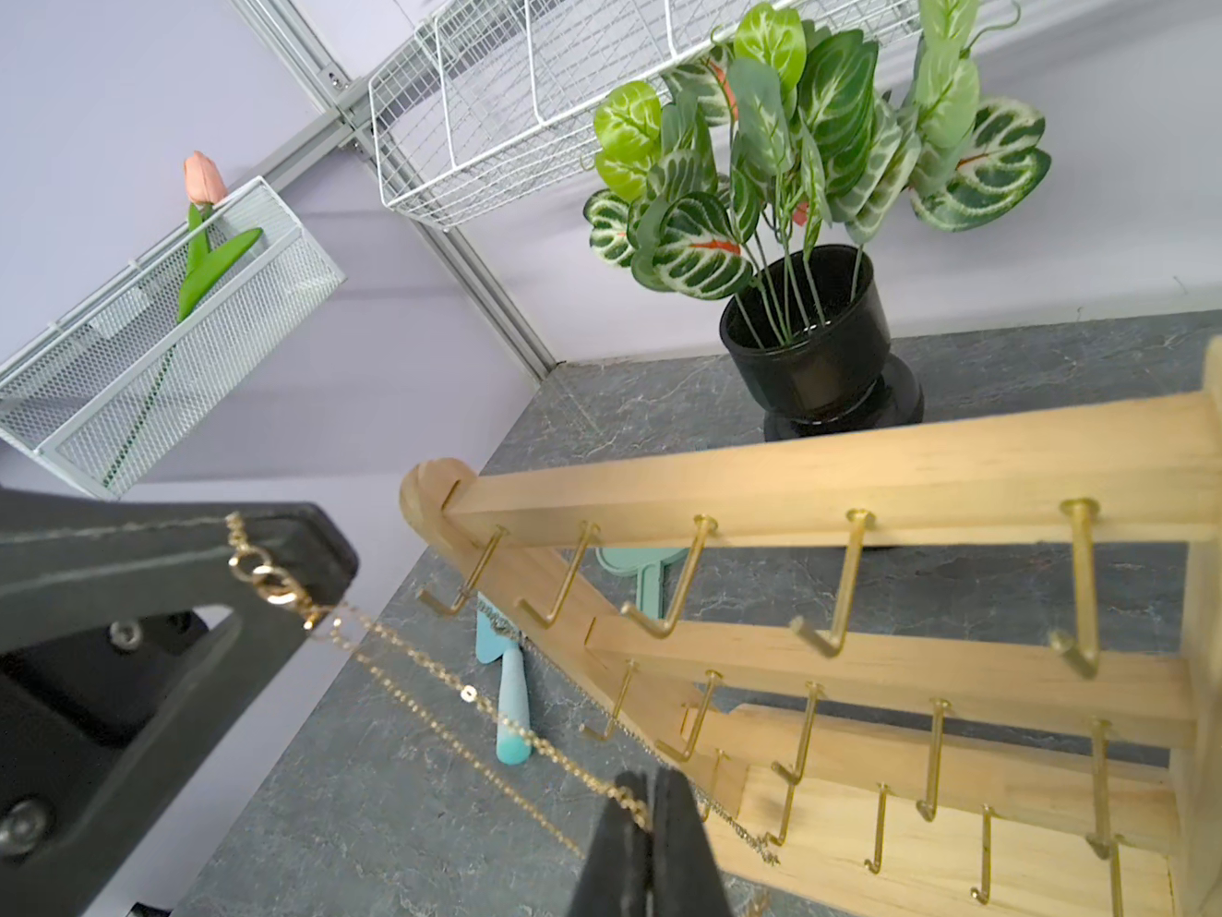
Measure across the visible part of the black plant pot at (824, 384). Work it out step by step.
Physical span ≈ 7.9 cm
Edge pixels: (745, 382), (887, 327)
Apparent span = sqrt((887 - 745)^2 + (382 - 327)^2) = 152 px
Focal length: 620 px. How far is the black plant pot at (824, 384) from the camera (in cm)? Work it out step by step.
Depth = focal length * physical span / apparent span = 620 * 7.9 / 152 = 32.2 cm
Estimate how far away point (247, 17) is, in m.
0.65
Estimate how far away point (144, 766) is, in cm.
10.0
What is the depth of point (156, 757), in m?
0.10
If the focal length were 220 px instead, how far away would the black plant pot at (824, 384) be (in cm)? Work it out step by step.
Depth = focal length * physical span / apparent span = 220 * 7.9 / 152 = 11.4 cm
